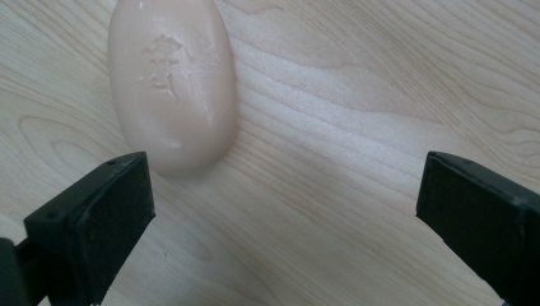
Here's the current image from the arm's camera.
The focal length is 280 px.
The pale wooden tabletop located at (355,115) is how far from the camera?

Close to 15 centimeters.

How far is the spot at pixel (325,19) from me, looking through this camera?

Close to 15 centimeters.

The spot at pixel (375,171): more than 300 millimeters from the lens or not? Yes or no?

no

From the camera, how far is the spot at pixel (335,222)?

The spot at pixel (335,222) sits about 15 centimeters away.

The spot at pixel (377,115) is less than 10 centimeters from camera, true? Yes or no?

no

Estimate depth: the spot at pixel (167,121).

Around 12 centimeters.

